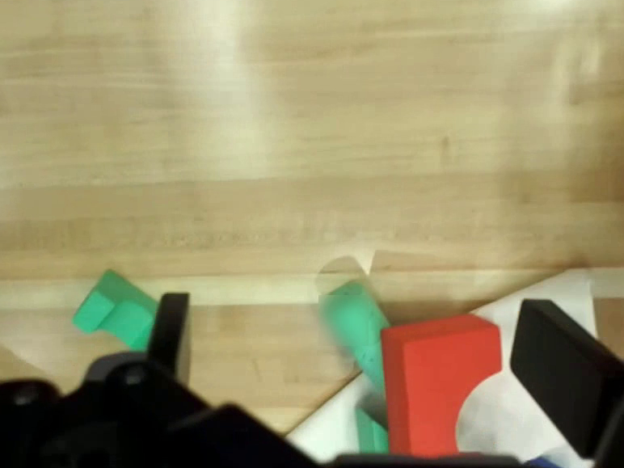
Q1. Say whether point 124,27 is located less than 60 centimetres from the camera that shot this. Reply YES or NO.
A1. YES

Q2. Distance of point 457,302 from the lens (centimetres)? Number only.
A2. 47.3

Q3. What's the distance to point 144,6 from the camera position (centimetres)? Number only.
A3. 38.0

Q4. How far is point 457,302 away from point 124,27 (centimetres)? Number only.
A4. 31.5

Q5. How far is point 486,305 from where the picture was taken (centimetres)? Number only.
A5. 47.3

Q6. Give the depth of point 295,254 relative to the camera. Report lengths in centimetres. Number only.
A6. 45.3

